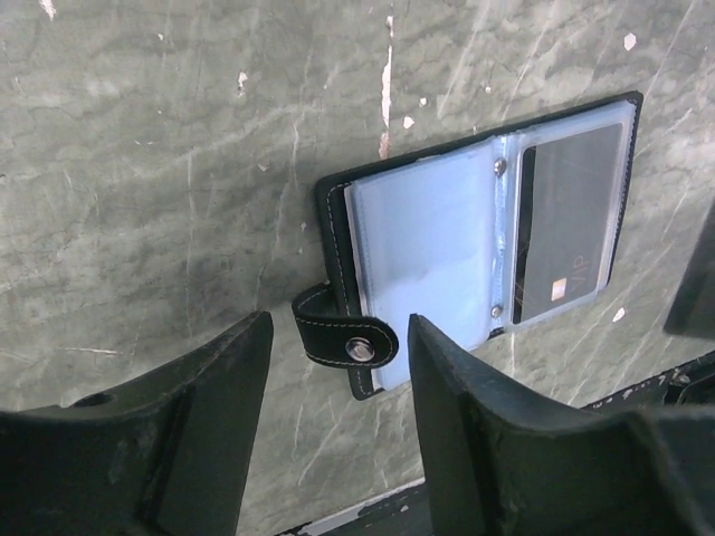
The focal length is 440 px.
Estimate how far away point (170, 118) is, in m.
0.123
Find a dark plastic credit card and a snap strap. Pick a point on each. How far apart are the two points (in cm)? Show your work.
Dark plastic credit card: pixel (564, 223), depth ≈ 19.4 cm
Snap strap: pixel (344, 341), depth ≈ 14.4 cm
Offset across the image ≈ 10.6 cm
Depth offset = 19.4 − 14.4 = 5.0 cm
Distance = √(offset across the image² + depth offset²) = √(10.6² + 5.0²) = 11.7 cm
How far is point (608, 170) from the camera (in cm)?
19.0
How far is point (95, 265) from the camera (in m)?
0.130
